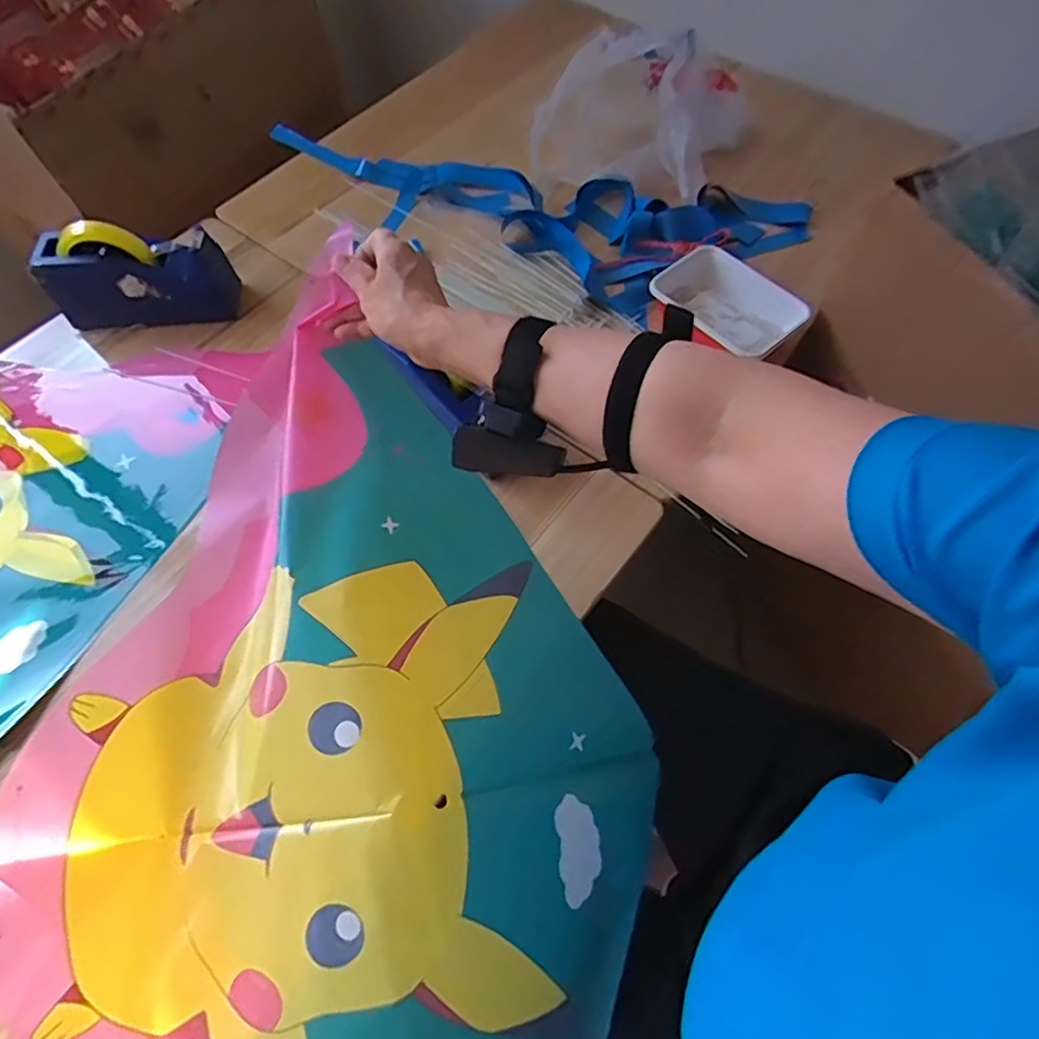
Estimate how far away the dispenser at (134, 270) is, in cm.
75.5
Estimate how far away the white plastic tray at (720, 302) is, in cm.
75.9
